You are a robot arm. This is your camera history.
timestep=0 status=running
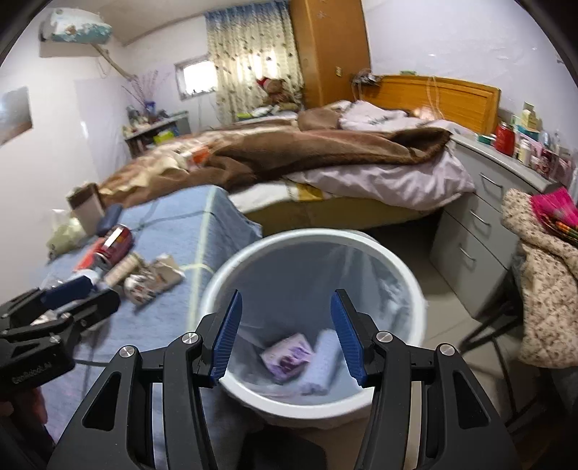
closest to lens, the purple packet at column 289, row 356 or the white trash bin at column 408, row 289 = The white trash bin
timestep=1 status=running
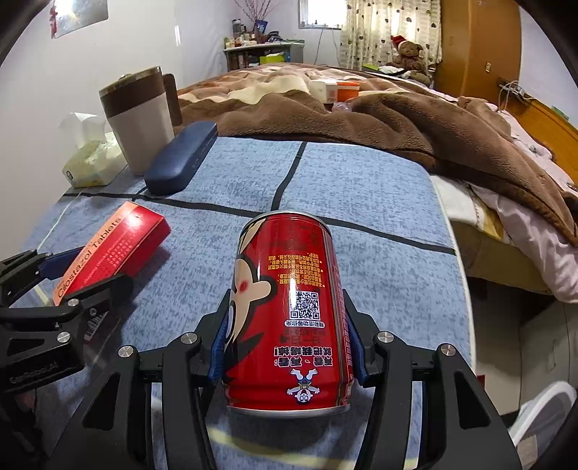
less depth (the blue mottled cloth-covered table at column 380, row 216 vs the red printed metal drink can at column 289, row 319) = The red printed metal drink can
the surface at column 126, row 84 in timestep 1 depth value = 15.3 centimeters
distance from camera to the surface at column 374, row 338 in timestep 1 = 7.2 centimeters
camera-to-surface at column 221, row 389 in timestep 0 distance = 18.2 centimeters
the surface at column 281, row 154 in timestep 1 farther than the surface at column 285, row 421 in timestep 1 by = 15.6 centimeters
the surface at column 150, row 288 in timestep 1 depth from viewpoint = 13.6 centimeters
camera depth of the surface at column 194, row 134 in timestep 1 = 25.1 centimeters
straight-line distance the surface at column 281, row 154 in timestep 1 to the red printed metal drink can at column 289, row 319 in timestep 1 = 20.8 centimeters
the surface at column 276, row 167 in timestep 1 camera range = 22.3 centimeters
